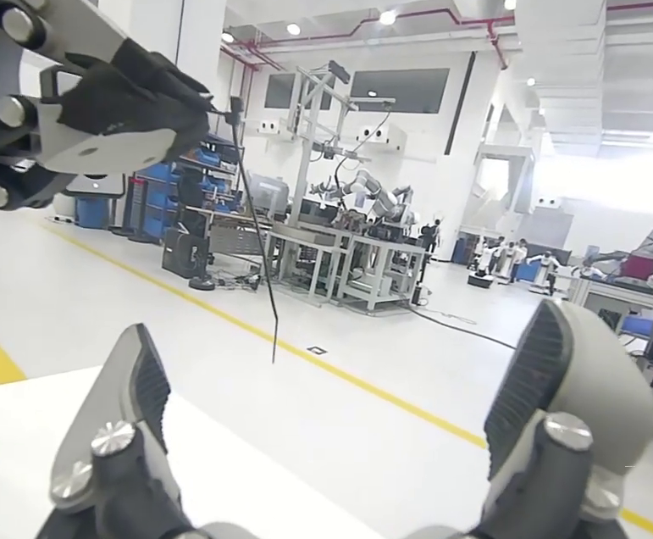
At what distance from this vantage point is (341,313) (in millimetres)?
3929

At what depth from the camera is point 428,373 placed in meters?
2.82

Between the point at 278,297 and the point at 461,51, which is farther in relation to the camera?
the point at 461,51

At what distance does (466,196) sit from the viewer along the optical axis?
278.36 inches

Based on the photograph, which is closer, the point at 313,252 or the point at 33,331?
the point at 33,331

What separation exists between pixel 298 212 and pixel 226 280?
4.176 ft

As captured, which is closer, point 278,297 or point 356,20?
point 278,297

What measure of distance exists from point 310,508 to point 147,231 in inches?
217.42

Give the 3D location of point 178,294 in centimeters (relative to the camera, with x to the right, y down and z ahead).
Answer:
(-133.4, 24.6, 340.8)

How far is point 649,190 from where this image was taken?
6.59m

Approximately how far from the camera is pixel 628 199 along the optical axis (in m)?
6.68

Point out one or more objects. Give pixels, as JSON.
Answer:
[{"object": "thin black zip tie", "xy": [262, 241]}]

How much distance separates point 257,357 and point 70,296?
4.954ft

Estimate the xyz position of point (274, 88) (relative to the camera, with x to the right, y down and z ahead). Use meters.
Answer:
(-0.993, -3.448, 7.615)

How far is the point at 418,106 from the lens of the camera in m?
7.25

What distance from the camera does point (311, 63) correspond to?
7614 mm

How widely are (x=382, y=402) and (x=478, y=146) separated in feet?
20.12

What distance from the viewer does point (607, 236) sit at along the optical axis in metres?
6.60
